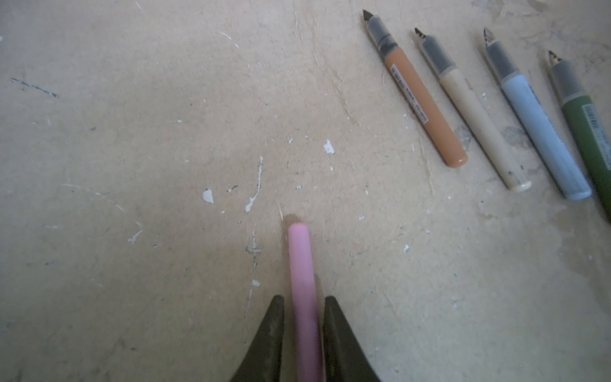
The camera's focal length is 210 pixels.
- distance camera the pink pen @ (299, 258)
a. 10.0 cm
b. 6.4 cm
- a. 10.0 cm
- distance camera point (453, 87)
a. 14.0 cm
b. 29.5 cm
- a. 14.0 cm
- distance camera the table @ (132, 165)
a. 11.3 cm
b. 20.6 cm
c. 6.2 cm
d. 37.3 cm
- a. 11.3 cm
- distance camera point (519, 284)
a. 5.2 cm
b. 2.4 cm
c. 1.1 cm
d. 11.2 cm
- d. 11.2 cm
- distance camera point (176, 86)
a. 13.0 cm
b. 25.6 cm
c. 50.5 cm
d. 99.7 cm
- a. 13.0 cm
